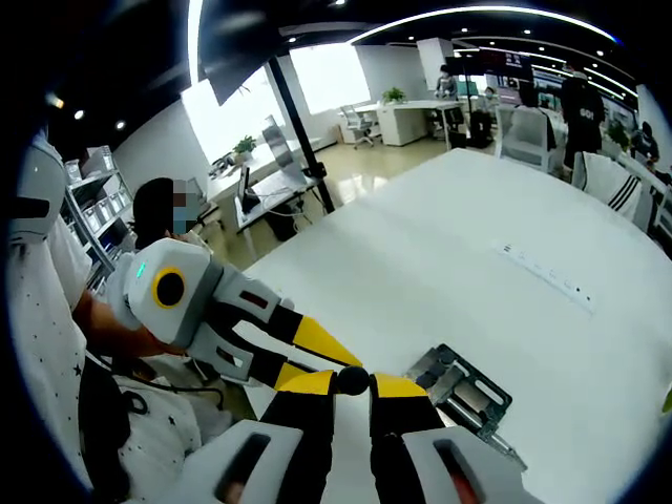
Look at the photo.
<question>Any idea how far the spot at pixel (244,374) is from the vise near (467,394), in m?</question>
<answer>0.268 m</answer>
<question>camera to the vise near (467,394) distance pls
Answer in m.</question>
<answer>0.228 m</answer>
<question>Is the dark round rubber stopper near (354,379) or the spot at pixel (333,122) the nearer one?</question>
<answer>the dark round rubber stopper near (354,379)</answer>
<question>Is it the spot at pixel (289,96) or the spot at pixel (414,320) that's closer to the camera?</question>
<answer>the spot at pixel (414,320)</answer>
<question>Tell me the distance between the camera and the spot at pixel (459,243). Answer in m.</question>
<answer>0.461 m</answer>
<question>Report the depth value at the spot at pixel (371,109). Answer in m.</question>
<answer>3.203 m</answer>
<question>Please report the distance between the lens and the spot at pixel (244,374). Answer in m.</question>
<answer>0.129 m</answer>
